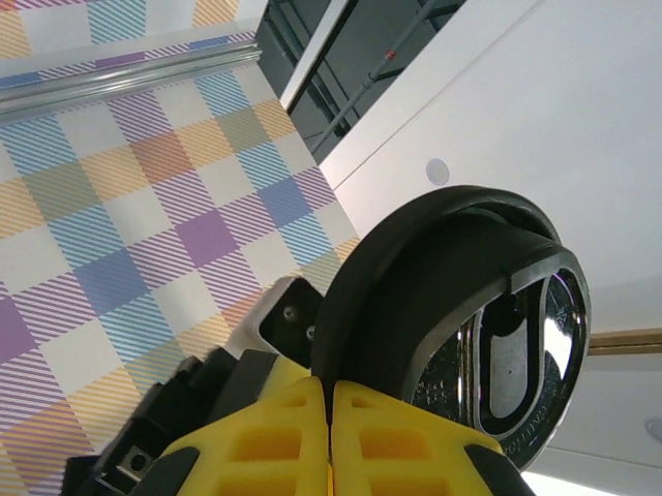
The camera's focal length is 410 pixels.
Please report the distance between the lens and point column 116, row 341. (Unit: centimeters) Close to 65.3 centimeters.
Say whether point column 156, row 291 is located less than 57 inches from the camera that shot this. yes
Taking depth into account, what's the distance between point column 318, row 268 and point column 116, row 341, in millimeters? It comes to 381 millimeters.
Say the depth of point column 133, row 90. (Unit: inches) 30.2 inches from the camera.
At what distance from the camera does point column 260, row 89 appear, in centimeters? Looks like 87.6 centimeters.
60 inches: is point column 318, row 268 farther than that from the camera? no
